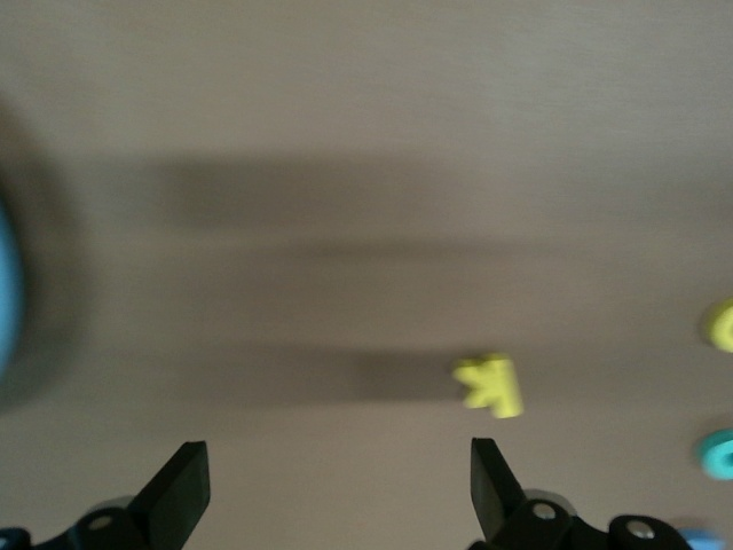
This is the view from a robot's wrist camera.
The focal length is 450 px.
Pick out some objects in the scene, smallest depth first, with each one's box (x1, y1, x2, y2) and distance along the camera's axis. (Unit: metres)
- blue plastic piece: [0, 207, 24, 377], 0.193 m
- yellow plastic piece: [452, 353, 523, 418], 0.213 m

